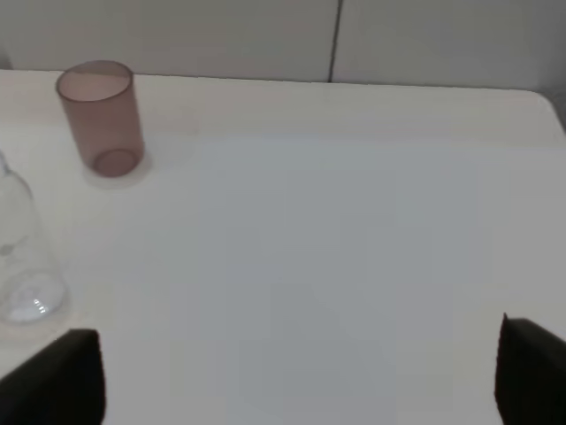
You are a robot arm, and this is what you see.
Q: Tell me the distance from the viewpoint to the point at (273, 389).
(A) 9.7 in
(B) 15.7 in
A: B
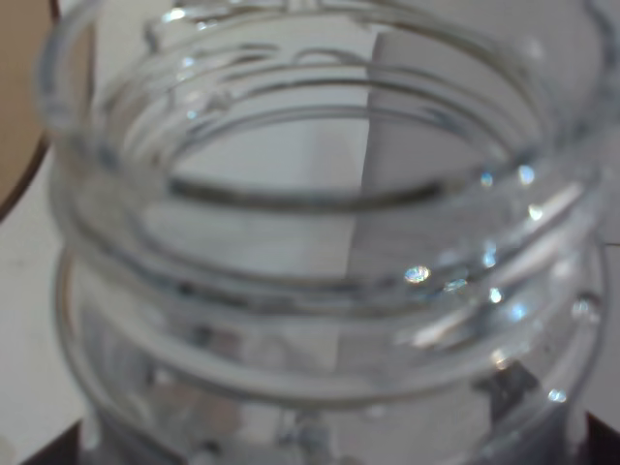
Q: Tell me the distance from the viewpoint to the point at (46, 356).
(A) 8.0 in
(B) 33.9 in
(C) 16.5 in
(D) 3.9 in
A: A
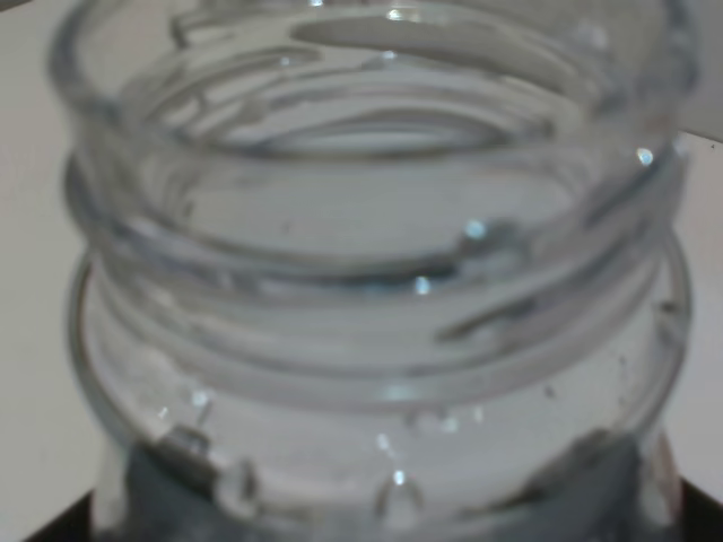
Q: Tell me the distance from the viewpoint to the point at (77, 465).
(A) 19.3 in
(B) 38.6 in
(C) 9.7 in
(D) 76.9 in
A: C
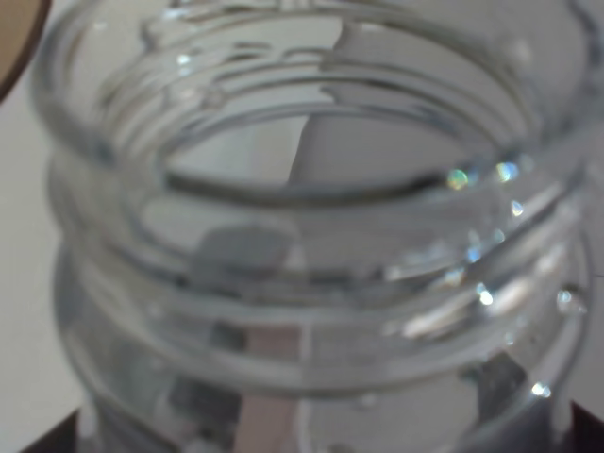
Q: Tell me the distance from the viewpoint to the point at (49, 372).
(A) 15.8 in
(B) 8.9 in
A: B
